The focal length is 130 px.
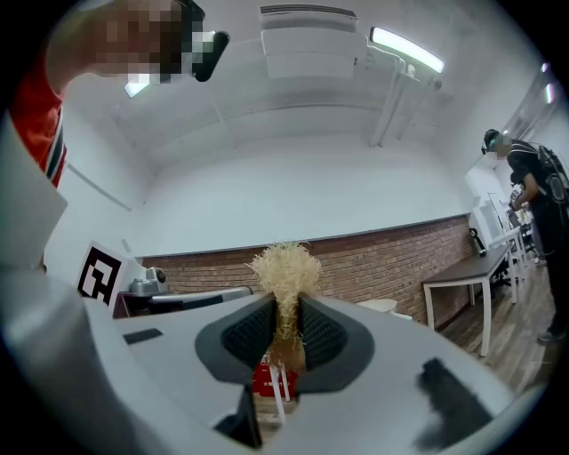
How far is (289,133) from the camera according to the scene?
1.874m

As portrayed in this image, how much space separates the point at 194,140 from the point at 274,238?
2.067m

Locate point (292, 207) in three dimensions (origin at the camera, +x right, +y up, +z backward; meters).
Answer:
(0.065, 0.211, -1.410)

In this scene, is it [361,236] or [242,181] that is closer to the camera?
[361,236]

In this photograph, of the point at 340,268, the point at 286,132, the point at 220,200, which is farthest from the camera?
the point at 286,132

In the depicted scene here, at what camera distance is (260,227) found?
1.349 meters

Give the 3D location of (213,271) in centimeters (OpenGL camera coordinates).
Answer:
(-80.8, -48.9, -134.0)

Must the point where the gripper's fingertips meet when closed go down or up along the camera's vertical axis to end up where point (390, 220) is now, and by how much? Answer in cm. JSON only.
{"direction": "up", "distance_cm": 12.6}

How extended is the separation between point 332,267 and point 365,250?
41.8 cm

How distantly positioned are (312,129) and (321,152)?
0.521 metres

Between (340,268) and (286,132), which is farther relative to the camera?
(286,132)

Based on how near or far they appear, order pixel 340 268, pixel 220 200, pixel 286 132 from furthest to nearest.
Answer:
pixel 286 132
pixel 220 200
pixel 340 268

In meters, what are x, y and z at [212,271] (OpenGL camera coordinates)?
(-0.820, -0.491, -1.341)

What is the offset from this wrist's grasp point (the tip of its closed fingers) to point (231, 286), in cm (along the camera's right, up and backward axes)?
(-56.6, -56.3, -116.3)

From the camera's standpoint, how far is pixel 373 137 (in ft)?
5.367

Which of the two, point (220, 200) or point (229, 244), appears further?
point (220, 200)

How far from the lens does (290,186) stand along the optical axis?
4.987 ft

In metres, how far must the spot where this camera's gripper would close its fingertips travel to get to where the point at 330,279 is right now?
1.292

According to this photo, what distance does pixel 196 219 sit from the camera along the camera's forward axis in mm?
1447

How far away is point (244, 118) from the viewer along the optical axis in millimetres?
1562

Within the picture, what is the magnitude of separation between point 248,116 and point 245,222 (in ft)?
5.038

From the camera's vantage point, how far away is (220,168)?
173.7 cm

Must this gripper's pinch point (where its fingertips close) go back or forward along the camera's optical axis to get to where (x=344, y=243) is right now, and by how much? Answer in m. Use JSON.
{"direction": "forward", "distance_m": 1.250}

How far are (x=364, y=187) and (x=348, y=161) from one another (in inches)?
18.56

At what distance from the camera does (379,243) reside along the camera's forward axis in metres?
1.323

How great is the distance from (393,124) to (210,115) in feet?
9.620

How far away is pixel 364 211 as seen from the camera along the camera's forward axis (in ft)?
4.368
